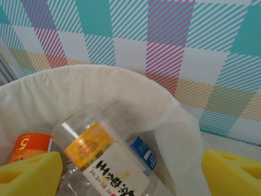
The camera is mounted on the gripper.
Question: left or right of the gripper, the orange-label bottle at pixel (102, 157)?
Answer: left

Question: The orange-label bottle at pixel (102, 157): how far in front of the fingers, along the direction the hand points?
Answer: 2.1 inches

